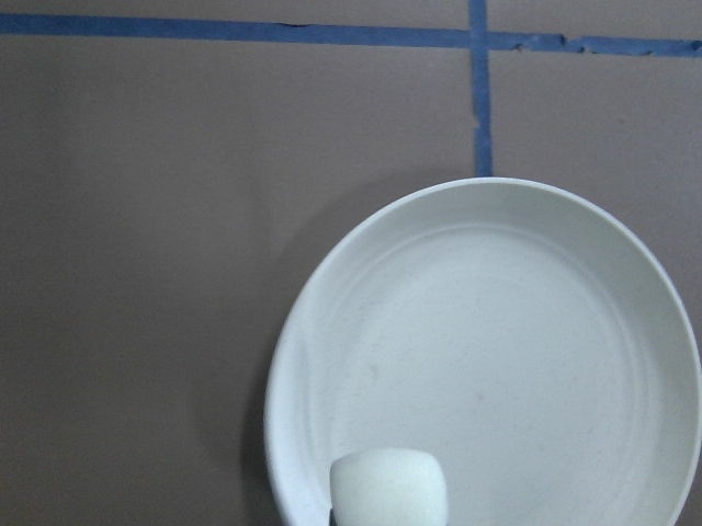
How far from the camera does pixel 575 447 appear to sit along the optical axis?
251mm

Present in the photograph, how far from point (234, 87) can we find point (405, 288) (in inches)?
5.03

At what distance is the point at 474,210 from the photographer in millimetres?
244

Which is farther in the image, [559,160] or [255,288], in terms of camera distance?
[559,160]

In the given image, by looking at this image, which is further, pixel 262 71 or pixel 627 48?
pixel 627 48

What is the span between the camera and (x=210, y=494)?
0.229m

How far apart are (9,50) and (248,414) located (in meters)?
0.201

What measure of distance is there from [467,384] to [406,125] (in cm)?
13.2

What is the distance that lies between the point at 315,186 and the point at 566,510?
19.9cm

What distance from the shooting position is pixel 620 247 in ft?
0.810

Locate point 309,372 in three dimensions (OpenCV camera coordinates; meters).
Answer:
(-0.018, 0.047, 0.226)

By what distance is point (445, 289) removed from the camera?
0.819 ft

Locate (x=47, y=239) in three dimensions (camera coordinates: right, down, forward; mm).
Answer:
(-136, -12, 229)

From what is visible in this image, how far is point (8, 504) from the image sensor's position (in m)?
0.217

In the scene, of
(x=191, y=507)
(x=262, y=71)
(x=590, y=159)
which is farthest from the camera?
(x=590, y=159)

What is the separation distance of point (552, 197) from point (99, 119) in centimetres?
21.5

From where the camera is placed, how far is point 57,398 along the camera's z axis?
22.3 centimetres

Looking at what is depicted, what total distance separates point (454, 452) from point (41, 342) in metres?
0.195

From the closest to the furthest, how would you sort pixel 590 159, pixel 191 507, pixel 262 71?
pixel 191 507, pixel 262 71, pixel 590 159

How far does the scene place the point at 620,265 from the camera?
0.821 ft

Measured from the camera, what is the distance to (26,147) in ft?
0.757

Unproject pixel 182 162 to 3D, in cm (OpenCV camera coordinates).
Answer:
(-7.9, -4.9, 24.0)

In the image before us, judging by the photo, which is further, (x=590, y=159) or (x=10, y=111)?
(x=590, y=159)
